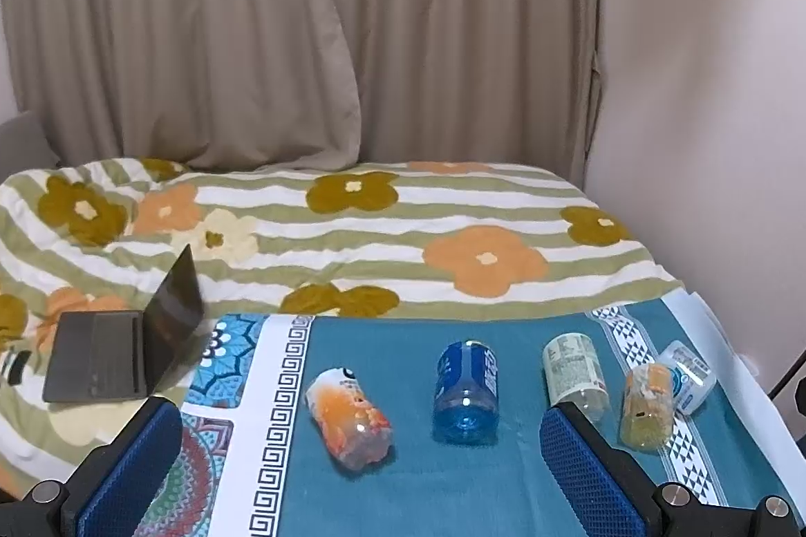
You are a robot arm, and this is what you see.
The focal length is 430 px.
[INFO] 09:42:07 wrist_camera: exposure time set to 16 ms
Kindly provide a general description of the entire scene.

The scene shows a bed with a floral, striped cover in front of drawn curtains, with a laptop on the left. In the foreground, several small plastic containers with colourful labels are spread over a patterned teal cloth. The two jaws of a gripper are visible at the lower edge of the view.

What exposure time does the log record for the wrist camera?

16 ms

Longest side of the orange cup at pixel (350, 421) — how long? Answer in inches.

3.9

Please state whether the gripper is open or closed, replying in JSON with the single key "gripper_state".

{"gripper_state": "open"}

What distance is the flowered striped quilt at pixel (367, 231) from the camera at? Answer in inches.

42.2

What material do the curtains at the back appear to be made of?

Woven fabric

What's the grasp width for the orange cup at pixel (350, 421)? Answer in inches.

2.2

Estimate the real-world distance between the amber cup at pixel (648, 405) and the item at pixel (686, 367). Answer in inches.

3.6

